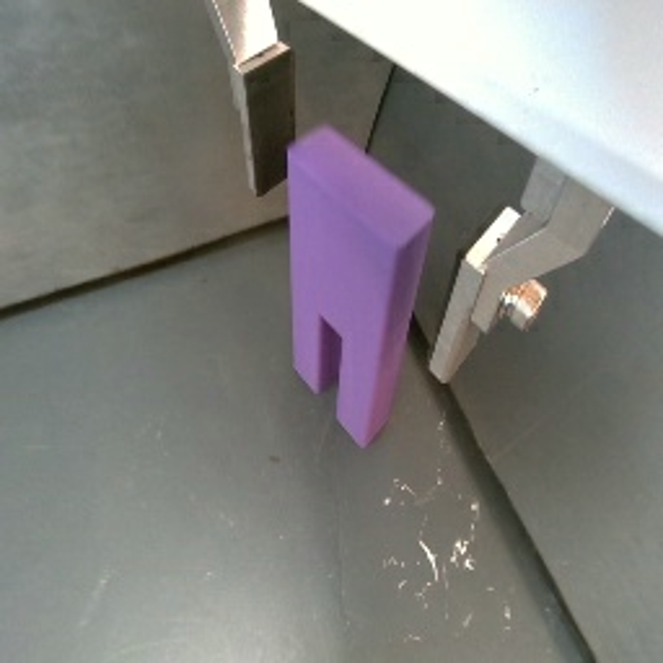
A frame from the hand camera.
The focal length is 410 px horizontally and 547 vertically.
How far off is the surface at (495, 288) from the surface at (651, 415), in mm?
95

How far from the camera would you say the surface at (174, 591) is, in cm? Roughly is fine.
17

